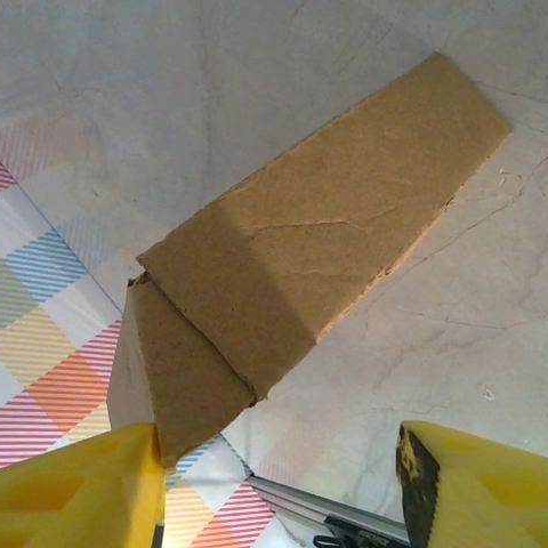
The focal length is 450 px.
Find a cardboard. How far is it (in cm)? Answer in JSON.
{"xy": [249, 282], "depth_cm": 10.3}
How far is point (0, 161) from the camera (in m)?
0.63
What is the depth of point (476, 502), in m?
0.06
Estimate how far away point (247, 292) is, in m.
0.10
